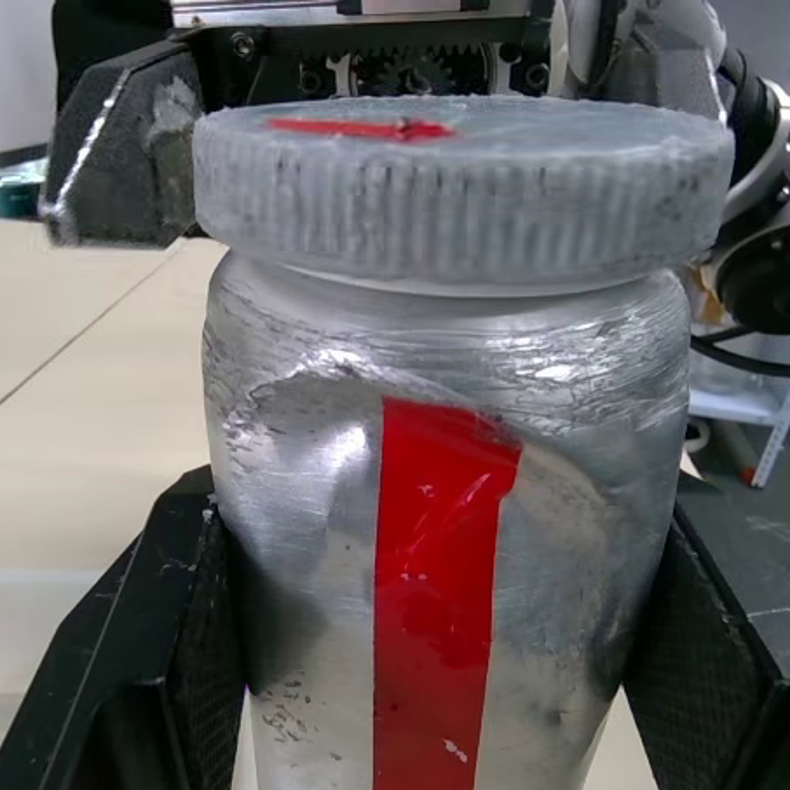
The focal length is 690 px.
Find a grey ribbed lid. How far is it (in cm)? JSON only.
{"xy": [543, 196], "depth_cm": 5.2}
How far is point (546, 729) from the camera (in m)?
0.073
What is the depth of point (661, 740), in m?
0.073
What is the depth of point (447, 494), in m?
0.060
